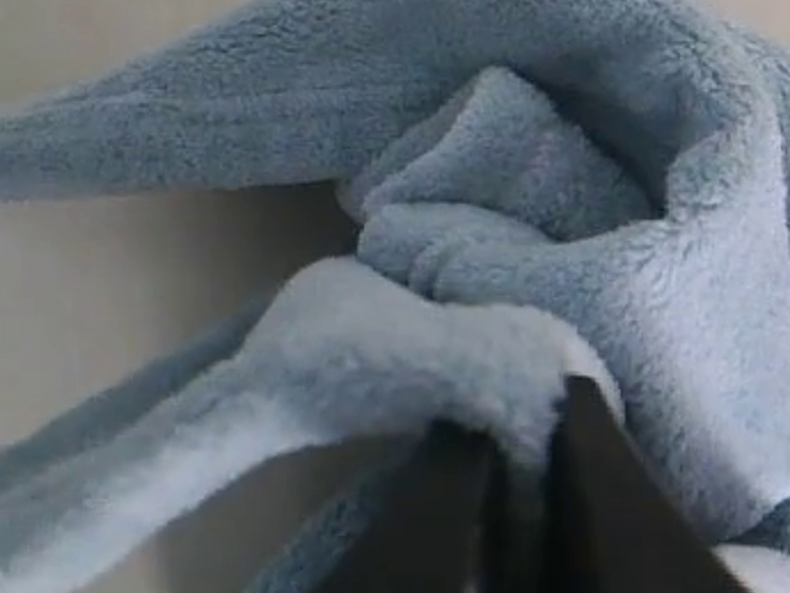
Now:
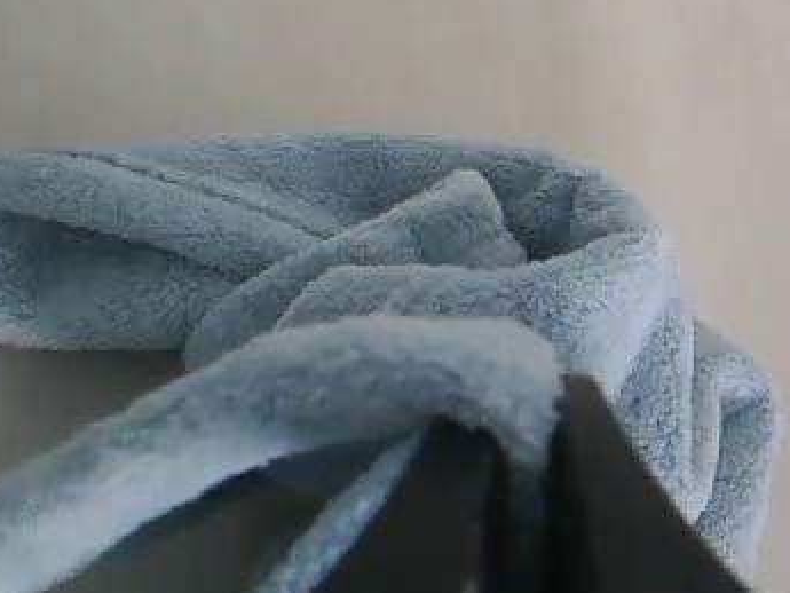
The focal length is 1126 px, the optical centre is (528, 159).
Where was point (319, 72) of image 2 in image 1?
out of view
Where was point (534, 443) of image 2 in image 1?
on the gripper
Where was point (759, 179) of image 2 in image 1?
out of view
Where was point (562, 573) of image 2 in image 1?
on the gripper
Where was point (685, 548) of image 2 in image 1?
on the gripper
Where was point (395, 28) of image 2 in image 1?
out of view
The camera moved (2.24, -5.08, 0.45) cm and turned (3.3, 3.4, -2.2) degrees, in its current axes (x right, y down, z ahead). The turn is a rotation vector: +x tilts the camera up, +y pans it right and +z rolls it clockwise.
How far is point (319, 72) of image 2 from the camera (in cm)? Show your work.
Same point in image 1: out of view, so can't triangulate
Depth by eye: about 40.2 cm
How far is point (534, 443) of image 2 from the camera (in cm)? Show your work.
Same point in image 1: it moves with the camera, so can't triangulate
Depth by eye: about 10.3 cm
